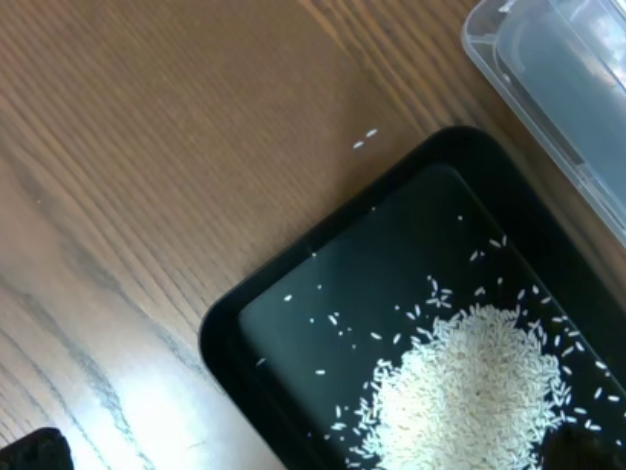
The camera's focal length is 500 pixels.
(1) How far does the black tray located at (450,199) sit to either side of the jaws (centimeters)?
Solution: right by 8.6 cm
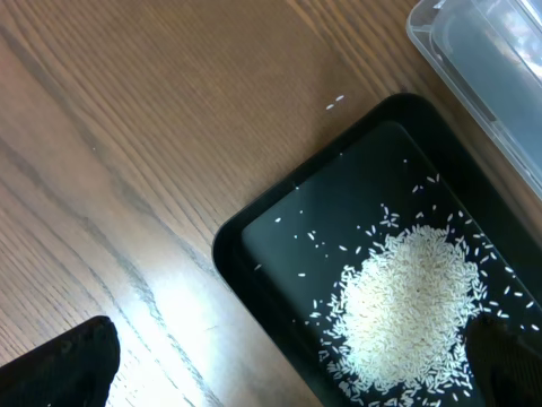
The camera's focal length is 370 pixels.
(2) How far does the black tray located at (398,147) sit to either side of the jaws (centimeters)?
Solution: right by 8.6 cm
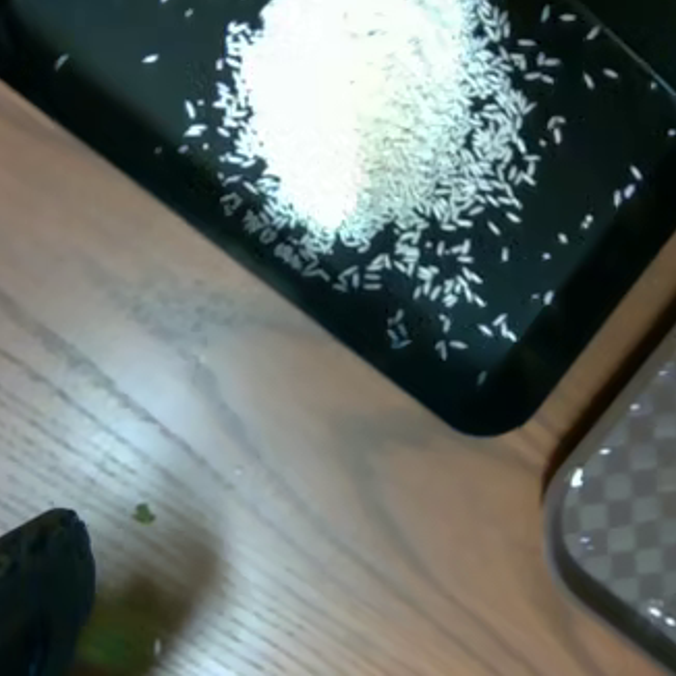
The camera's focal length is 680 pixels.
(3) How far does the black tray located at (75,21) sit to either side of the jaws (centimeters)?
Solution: left by 12.4 cm
